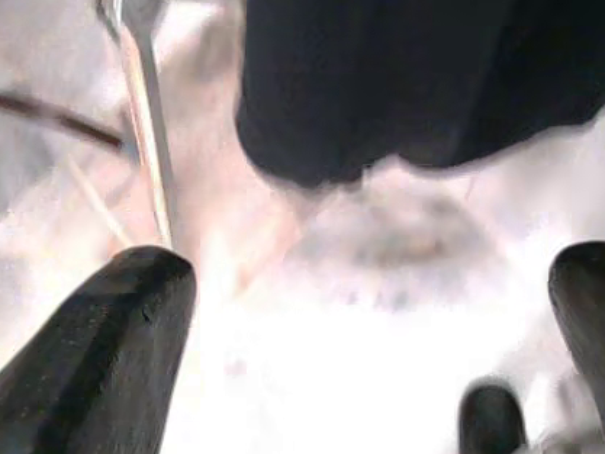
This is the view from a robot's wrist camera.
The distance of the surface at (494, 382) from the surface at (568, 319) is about 62.5 centimeters.
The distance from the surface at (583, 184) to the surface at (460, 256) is 17.1 centimeters.
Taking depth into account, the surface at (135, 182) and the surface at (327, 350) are 31.6 centimeters apart.
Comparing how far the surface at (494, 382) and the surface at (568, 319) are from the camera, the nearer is the surface at (568, 319).
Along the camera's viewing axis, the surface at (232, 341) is 69.8 centimeters out.
